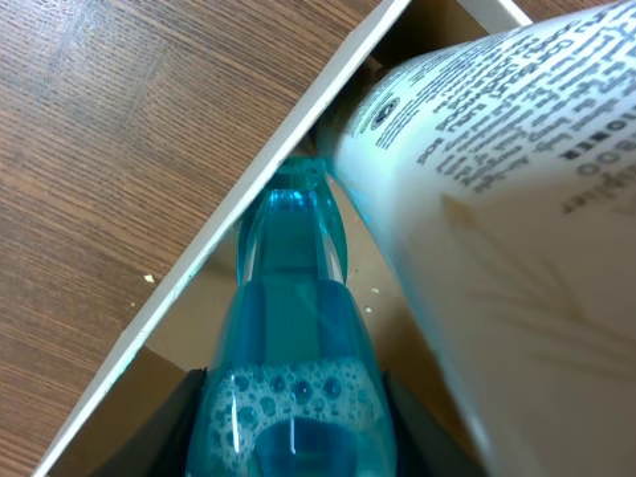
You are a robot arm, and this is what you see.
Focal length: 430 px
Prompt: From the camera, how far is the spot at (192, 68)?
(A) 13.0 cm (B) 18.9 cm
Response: B

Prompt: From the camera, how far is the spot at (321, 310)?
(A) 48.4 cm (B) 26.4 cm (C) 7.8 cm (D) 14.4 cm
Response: C

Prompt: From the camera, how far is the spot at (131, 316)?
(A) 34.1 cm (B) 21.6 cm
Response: B

